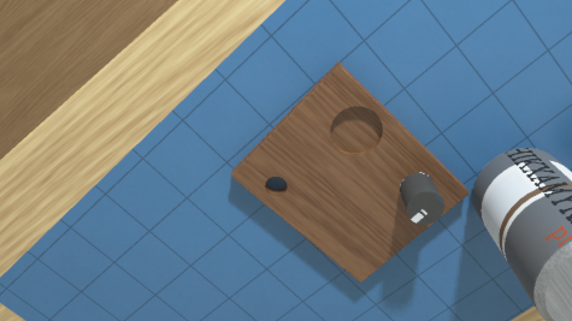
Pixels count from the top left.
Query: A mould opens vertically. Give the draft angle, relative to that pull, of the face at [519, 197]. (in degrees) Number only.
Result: 0
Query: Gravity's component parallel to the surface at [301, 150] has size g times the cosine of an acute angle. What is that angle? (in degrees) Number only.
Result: 90
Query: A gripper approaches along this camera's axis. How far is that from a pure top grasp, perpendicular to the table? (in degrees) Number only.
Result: 22
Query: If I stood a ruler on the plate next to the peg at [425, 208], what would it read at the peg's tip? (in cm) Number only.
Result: 3
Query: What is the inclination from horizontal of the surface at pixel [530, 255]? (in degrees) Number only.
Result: 90
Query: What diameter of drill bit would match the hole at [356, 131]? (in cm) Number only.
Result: 4
